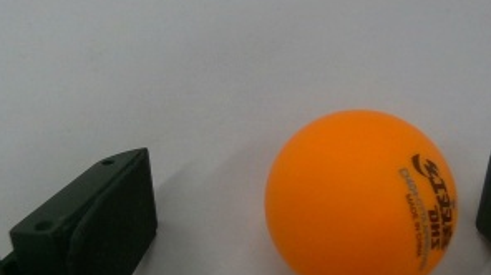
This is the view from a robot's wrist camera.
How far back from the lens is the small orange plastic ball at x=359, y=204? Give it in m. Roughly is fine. Roughly 0.06 m.
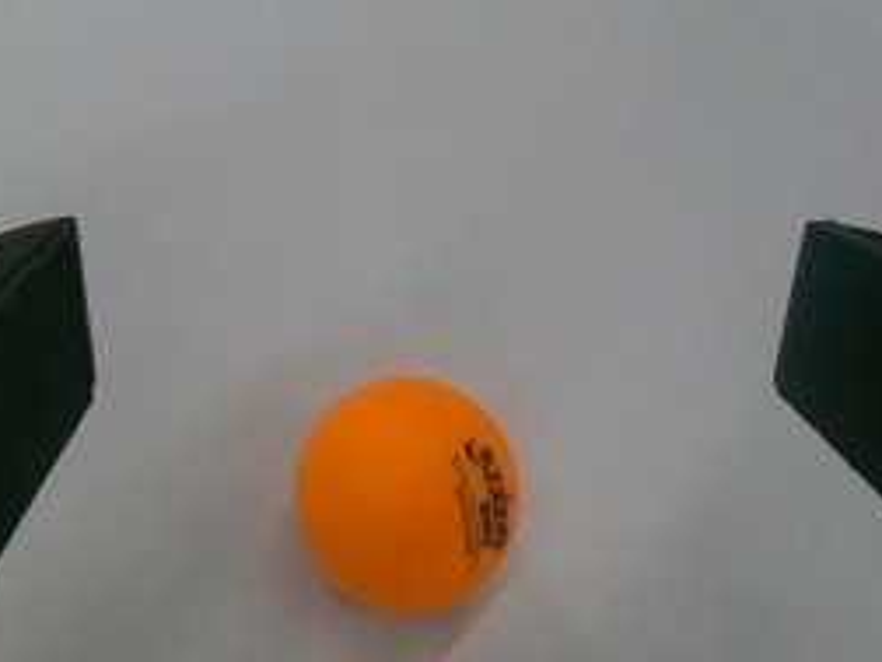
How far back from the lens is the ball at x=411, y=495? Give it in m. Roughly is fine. Roughly 0.12 m.
